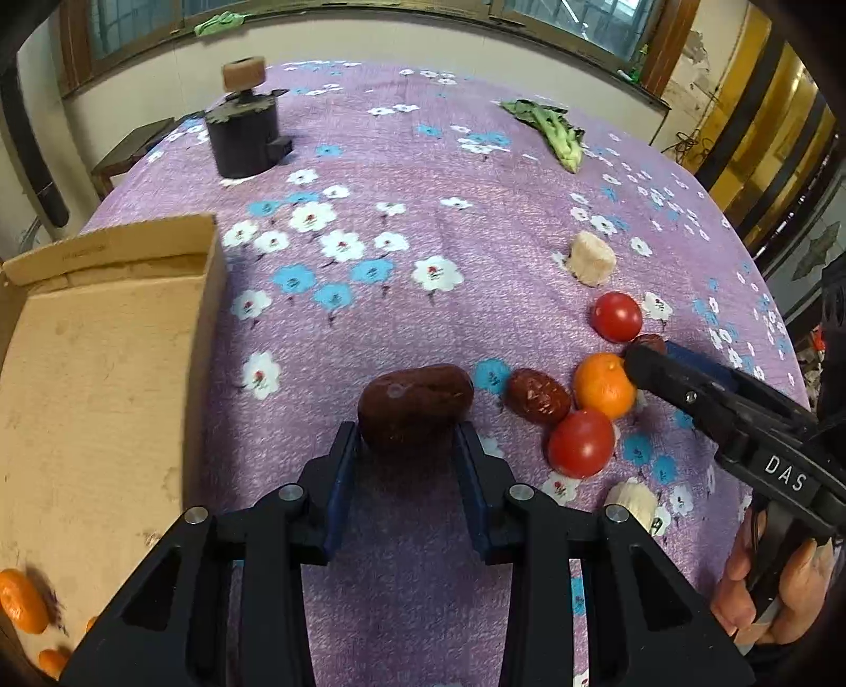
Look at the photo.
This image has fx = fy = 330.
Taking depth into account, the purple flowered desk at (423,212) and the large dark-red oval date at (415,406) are 5.4 inches apart.
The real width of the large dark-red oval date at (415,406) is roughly 1.1 inches.
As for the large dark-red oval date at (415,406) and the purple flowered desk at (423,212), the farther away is the purple flowered desk.
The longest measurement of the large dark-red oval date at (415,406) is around 1.7 inches.
